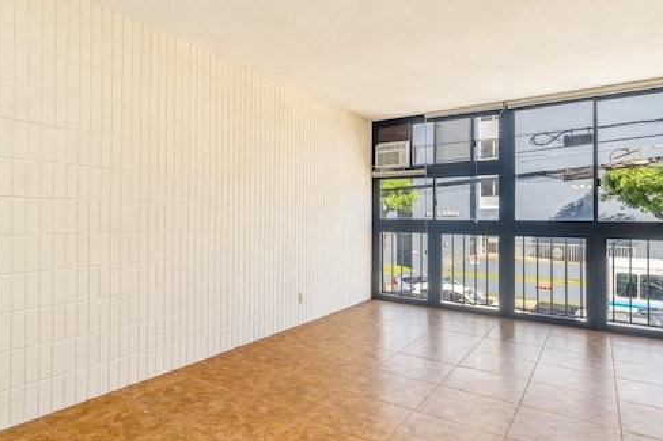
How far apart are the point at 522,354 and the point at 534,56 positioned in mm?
2435

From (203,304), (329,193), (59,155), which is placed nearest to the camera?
(59,155)

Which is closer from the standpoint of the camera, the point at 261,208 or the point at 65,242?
the point at 65,242

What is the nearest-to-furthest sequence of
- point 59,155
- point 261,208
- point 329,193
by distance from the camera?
point 59,155 < point 261,208 < point 329,193

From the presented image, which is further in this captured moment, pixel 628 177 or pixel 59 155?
pixel 628 177

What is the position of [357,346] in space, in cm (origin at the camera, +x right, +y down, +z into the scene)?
(22, 110, 362)

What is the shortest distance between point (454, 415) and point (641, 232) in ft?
10.2

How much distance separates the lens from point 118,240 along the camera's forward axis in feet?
8.46

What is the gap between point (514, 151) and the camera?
188 inches

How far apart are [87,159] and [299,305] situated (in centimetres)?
256

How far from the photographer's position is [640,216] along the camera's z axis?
14.1 ft

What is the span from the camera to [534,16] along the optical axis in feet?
8.94

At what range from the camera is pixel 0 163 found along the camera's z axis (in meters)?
2.01

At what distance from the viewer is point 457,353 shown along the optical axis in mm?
3547

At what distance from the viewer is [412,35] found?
2.96 meters

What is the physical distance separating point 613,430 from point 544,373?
815mm

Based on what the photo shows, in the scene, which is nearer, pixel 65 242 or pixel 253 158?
pixel 65 242

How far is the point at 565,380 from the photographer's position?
3.05 meters

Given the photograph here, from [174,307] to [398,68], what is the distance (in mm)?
2712

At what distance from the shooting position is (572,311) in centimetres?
463

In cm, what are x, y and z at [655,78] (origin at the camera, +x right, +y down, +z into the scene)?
(292, -130, 397)

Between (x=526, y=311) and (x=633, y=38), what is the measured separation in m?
2.88

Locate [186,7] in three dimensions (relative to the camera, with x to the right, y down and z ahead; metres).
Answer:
(-0.92, -1.35, 2.49)
